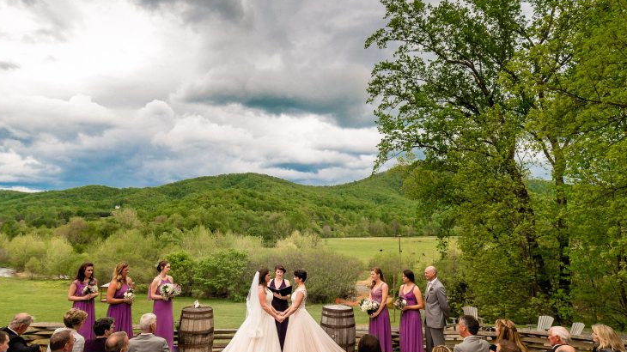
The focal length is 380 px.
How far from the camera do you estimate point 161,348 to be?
486cm

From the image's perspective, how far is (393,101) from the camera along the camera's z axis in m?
14.4

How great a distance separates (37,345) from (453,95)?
45.6 ft

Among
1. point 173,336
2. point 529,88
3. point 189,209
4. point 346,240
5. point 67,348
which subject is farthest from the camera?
point 189,209

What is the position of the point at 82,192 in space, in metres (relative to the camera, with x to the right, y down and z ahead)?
(-43.97, 3.19, 68.55)

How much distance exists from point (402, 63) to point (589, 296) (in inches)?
373

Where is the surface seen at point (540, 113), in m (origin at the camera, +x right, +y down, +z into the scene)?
(5.59, -1.53, 10.06)

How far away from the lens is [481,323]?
1014cm

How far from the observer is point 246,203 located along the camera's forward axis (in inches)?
1635

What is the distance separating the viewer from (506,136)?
12.4 metres

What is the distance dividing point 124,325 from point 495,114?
11.3 m

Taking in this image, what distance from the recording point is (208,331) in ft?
23.4

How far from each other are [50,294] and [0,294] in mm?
2458

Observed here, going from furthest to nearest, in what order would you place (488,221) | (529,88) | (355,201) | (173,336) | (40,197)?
(40,197), (355,201), (488,221), (529,88), (173,336)

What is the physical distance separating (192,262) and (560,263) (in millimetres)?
15438

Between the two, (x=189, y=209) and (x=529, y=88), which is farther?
(x=189, y=209)

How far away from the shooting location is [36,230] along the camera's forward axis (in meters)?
45.5

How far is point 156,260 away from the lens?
22694 millimetres

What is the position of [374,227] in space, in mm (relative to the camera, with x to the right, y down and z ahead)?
(5541, 4844, 36328)

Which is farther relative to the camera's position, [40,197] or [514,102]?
[40,197]

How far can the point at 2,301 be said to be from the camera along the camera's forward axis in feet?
55.8

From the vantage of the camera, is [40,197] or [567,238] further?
[40,197]

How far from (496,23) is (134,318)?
58.6 ft
